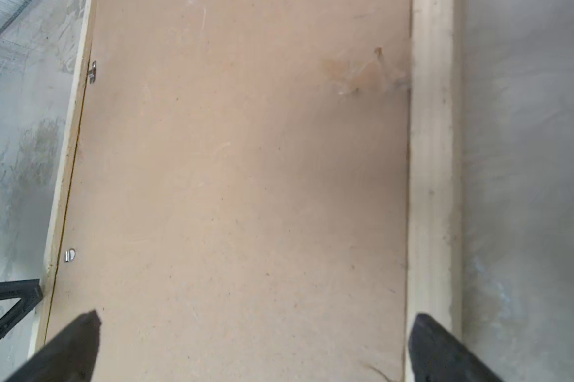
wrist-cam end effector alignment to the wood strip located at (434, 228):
right 7.2 centimeters and up 0.3 centimeters
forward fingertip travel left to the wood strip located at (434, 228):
4.1 centimeters
